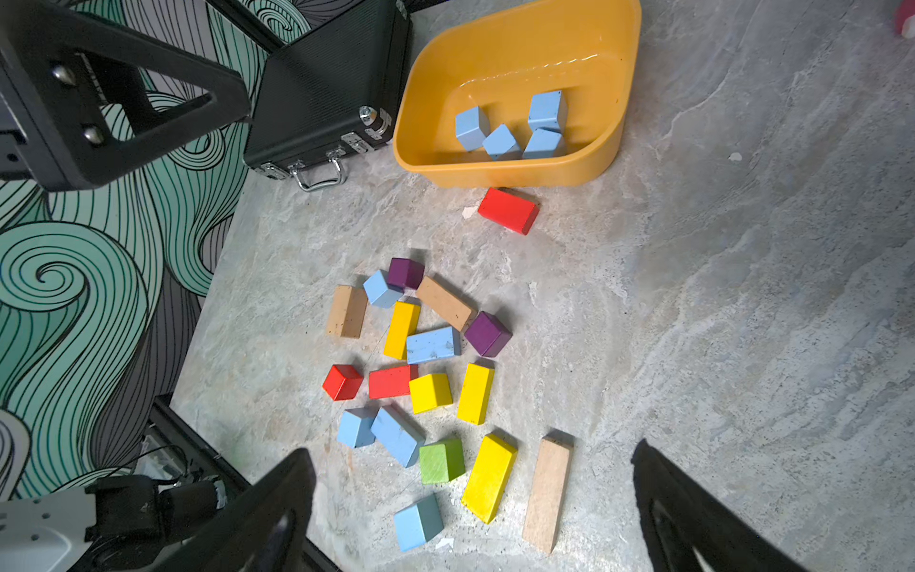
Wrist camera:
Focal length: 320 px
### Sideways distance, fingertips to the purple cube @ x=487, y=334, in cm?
1.9 centimeters right

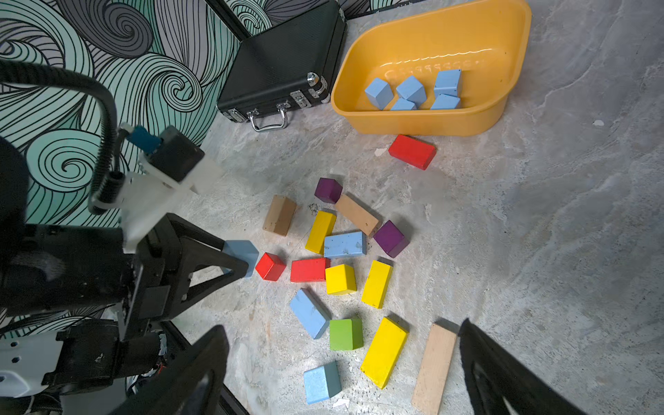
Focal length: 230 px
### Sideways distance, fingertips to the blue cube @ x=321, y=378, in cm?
1.9 centimeters left

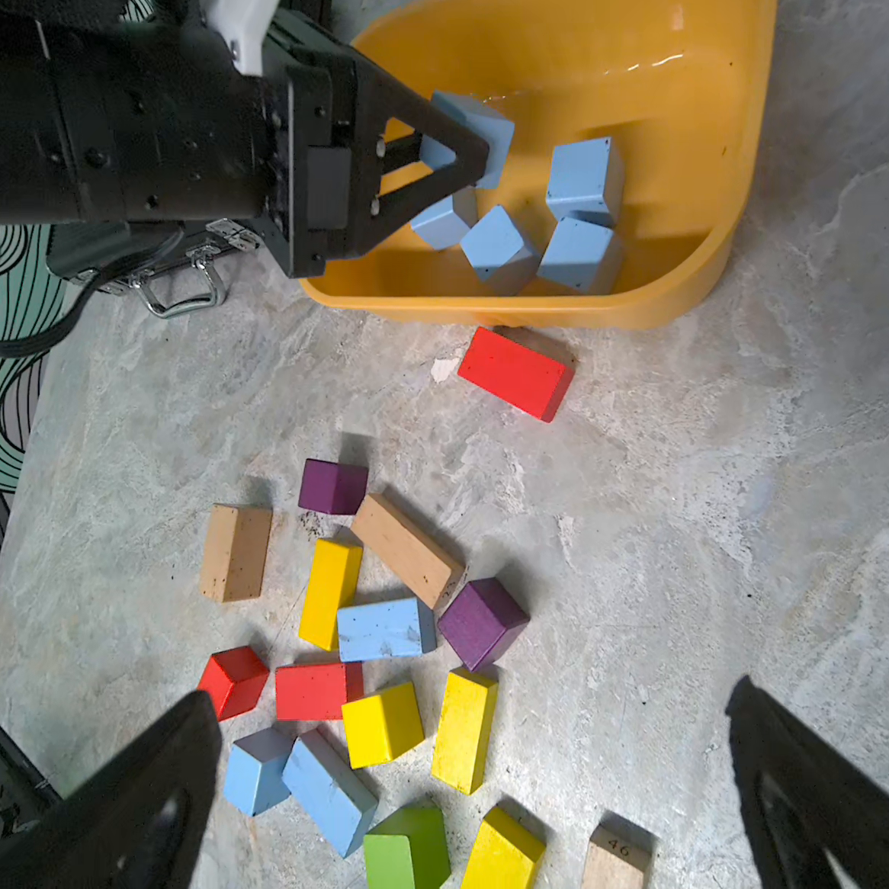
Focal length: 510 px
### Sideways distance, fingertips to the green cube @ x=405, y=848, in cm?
2.9 centimeters left

